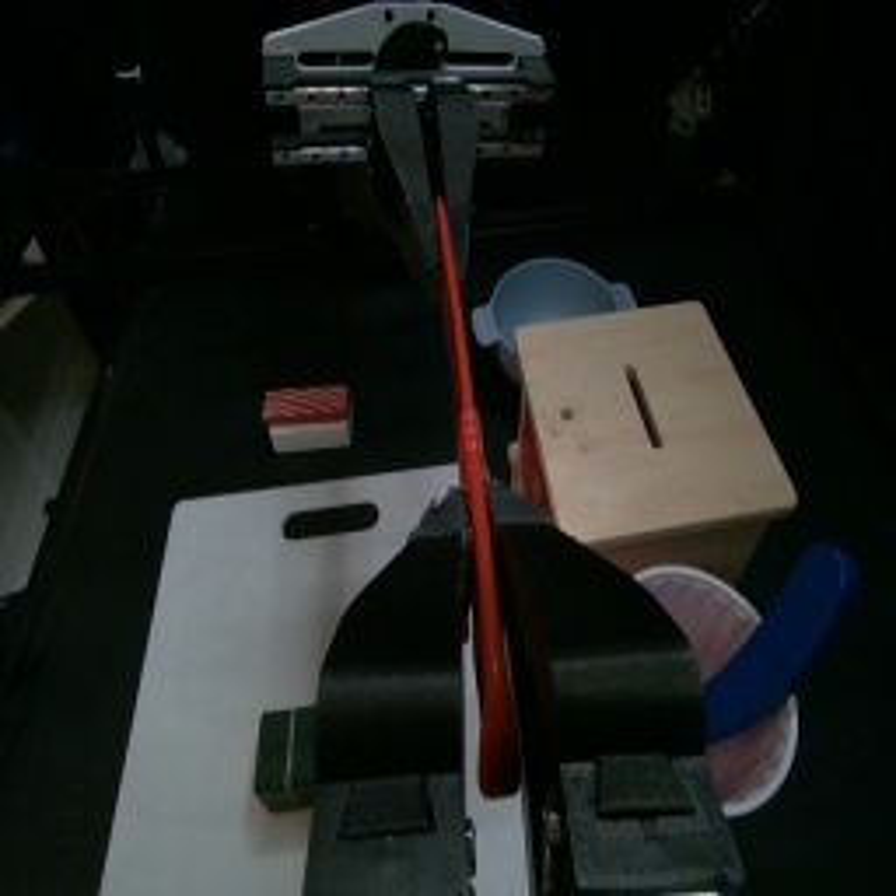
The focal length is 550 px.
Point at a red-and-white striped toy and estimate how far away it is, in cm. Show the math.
Position in the image: (309, 414)
Edges: (267, 423), (351, 414)
Span in pixels = sqrt((351 - 267)^2 + (423 - 414)^2) = 84 px
Actual span: about 7.5 cm
Distance from the camera = focal length * actual span / span in pixels = 550 * 7.5 / 84 = 49.1 cm
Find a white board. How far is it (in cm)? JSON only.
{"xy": [229, 631], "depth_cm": 41.4}
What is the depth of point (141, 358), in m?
0.576
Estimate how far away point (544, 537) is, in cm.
10.5
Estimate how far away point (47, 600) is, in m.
0.434
